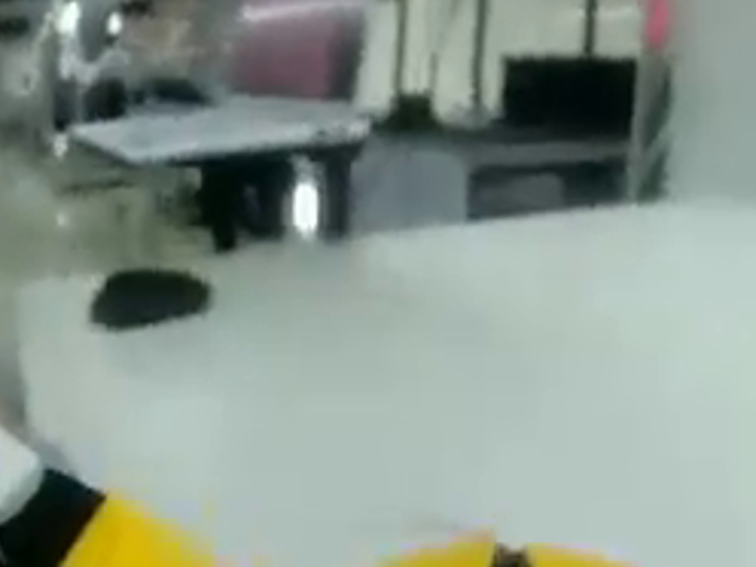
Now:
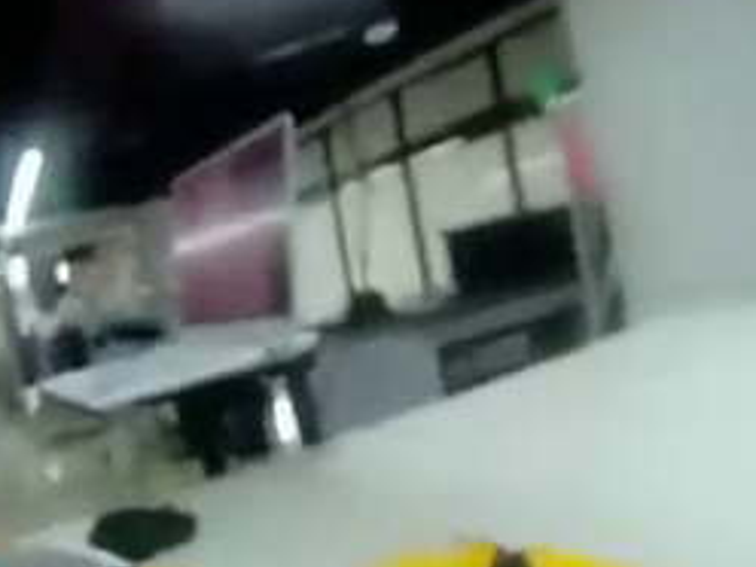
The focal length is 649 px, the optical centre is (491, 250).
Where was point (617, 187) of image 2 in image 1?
[688, 59]
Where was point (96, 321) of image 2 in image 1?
[138, 75]
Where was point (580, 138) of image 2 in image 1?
[665, 2]
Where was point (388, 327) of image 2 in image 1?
[428, 136]
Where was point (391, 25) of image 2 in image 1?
out of view
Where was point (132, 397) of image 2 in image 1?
[167, 155]
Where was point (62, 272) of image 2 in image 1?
[114, 23]
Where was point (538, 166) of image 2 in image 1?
[615, 16]
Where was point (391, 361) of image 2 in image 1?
[424, 171]
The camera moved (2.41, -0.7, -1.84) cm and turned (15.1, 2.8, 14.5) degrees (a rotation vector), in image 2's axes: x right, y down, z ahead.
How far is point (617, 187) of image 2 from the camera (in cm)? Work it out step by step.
Match in image 1: (688, 59)
Lens distortion: too large to triangulate
Depth ≈ 300.1 cm
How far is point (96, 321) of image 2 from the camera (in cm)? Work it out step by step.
Match in image 1: (138, 75)
Lens distortion: too large to triangulate
Depth ≈ 392.3 cm
